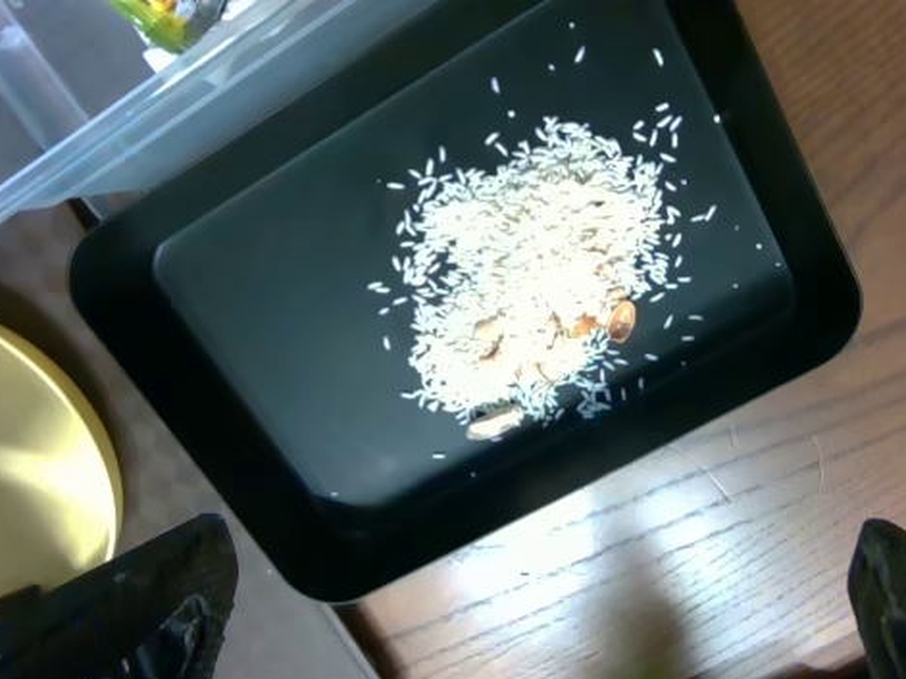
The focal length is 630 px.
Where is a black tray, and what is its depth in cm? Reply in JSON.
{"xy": [222, 276], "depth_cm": 27.7}
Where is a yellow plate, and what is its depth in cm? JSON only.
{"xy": [22, 462], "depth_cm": 29.9}
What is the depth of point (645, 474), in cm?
30.4
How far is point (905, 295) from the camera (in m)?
0.280
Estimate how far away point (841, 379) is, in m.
0.291
